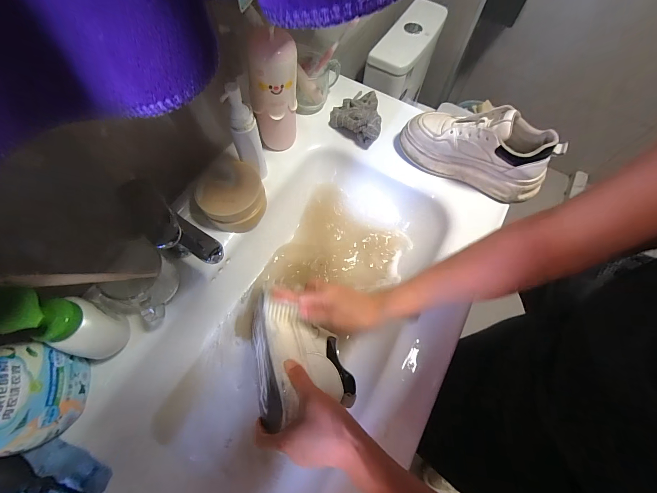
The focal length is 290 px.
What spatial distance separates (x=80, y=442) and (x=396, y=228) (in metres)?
0.597

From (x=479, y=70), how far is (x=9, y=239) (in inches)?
64.32

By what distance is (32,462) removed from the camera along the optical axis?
341mm

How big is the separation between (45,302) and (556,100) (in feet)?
6.370

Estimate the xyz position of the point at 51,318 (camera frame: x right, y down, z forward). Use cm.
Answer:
(-30.5, 7.9, 32.2)

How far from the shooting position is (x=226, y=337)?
1.700 ft

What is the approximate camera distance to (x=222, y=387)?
19.12 inches

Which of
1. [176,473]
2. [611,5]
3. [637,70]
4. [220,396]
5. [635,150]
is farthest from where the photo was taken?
[635,150]

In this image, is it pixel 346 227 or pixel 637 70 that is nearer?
pixel 346 227

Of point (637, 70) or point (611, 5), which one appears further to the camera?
point (637, 70)

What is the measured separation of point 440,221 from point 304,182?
11.31 inches

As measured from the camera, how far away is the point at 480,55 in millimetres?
1237

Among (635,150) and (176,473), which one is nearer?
(176,473)

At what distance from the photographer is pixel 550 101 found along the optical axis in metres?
1.422

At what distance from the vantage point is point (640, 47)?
115.0 centimetres

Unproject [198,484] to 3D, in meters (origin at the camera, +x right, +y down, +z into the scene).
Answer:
(-0.182, 0.334, 0.410)

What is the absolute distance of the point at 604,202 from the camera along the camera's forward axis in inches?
9.37

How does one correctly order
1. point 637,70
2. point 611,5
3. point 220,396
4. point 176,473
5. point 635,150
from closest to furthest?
point 176,473 < point 220,396 < point 611,5 < point 637,70 < point 635,150

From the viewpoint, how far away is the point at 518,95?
56.27 inches

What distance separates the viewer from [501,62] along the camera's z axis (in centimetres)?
127.0

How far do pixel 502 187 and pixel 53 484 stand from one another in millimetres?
751

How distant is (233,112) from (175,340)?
0.370m

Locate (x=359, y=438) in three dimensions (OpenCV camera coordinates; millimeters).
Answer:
(31, 194, 296)
